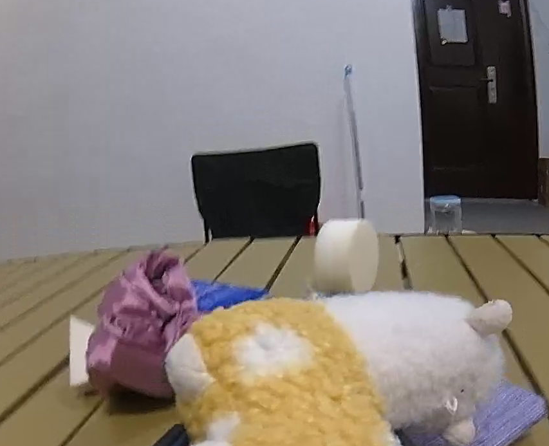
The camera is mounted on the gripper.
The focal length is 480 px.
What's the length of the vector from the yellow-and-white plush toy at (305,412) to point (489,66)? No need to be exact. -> My estimate is 412 centimeters.
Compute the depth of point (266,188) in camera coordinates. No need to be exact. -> Point (266,188) sits about 130 centimeters away.
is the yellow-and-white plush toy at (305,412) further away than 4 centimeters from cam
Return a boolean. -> True
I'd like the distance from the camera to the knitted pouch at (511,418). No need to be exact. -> Somewhere near 16 centimeters.
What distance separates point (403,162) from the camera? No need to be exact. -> It's 167 centimeters away.
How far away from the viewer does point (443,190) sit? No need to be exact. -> Looks like 381 centimeters.
